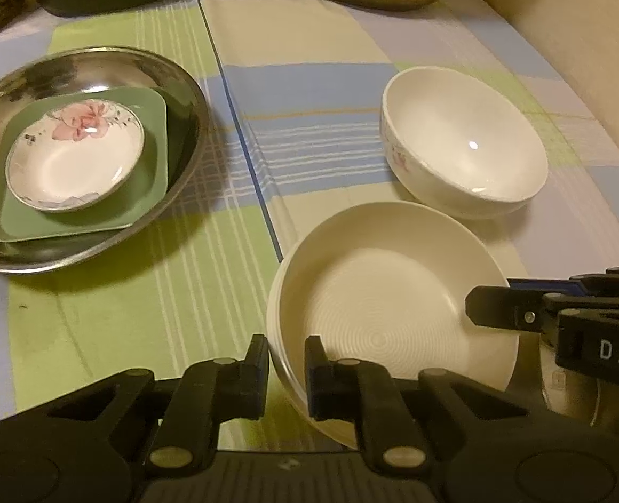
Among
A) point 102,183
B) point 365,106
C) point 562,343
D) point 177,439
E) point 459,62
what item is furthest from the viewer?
point 459,62

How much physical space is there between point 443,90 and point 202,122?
0.18 meters

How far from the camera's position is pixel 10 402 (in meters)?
0.17

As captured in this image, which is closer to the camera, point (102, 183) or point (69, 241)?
point (69, 241)

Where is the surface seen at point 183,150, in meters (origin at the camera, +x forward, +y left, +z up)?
(0.248, 0.083, 0.067)

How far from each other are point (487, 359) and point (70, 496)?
0.585ft

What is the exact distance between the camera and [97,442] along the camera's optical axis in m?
0.06

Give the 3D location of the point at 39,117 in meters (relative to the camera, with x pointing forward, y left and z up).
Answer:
(0.249, 0.212, 0.107)

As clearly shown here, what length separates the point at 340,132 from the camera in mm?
305

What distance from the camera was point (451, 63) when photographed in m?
0.39

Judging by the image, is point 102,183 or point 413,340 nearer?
point 413,340

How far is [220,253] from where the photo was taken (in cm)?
24.0

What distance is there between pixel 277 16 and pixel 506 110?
0.27 metres

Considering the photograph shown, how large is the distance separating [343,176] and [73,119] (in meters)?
0.21

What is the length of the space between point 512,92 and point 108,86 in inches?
16.42

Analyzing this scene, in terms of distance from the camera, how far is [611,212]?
0.33 metres

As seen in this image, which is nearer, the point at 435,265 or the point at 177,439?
the point at 177,439

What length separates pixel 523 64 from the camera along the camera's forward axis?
1.424ft

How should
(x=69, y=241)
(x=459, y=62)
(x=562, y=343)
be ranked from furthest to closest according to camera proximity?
(x=459, y=62), (x=69, y=241), (x=562, y=343)

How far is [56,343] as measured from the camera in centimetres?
19.0

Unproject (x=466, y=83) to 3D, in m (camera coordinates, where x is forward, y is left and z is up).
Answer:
(0.269, -0.121, 0.128)

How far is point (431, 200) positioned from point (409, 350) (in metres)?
0.10

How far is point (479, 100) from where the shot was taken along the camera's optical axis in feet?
0.89
